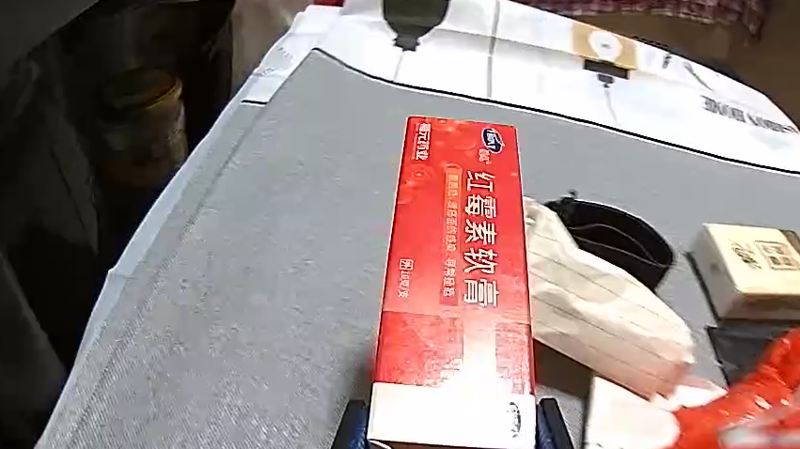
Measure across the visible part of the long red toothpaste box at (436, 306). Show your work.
True span ≈ 3.3 cm
Edges: (382, 303), (528, 313)
Apparent span = sqrt((528 - 382)^2 + (313 - 303)^2) = 146 px
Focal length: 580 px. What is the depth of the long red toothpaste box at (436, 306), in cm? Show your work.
Distance = focal length * true span / apparent span = 580 * 3.3 / 146 = 13.1 cm
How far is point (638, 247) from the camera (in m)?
0.275
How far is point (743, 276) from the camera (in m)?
0.272
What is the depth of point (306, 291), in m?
0.242
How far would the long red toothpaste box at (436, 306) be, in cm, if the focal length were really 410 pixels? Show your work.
Distance = focal length * true span / apparent span = 410 * 3.3 / 146 = 9.3 cm
